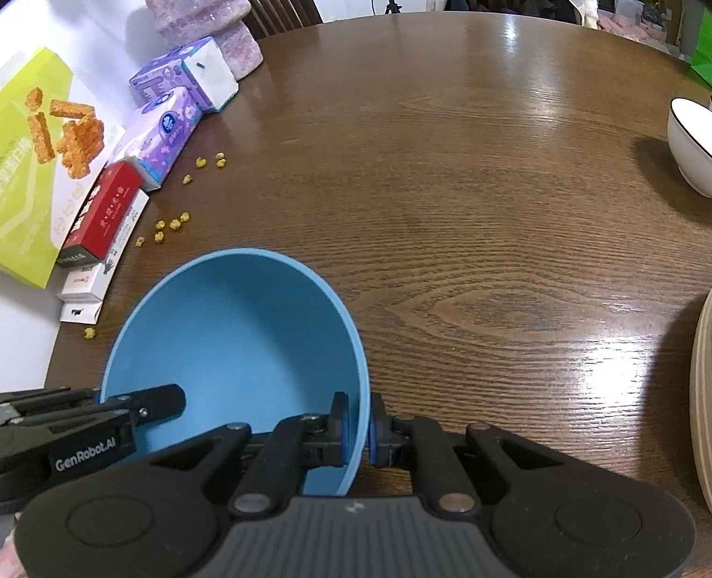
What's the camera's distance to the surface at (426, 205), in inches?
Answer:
It's roughly 9.8 in from the lens.
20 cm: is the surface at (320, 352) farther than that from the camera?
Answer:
no
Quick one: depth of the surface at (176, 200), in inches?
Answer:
Maybe 13.0 in.
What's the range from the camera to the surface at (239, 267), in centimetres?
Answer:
Close to 16.5 cm.
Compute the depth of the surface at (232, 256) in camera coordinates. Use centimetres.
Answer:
It's roughly 16.1 cm from the lens.
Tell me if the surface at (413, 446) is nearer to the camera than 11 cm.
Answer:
yes
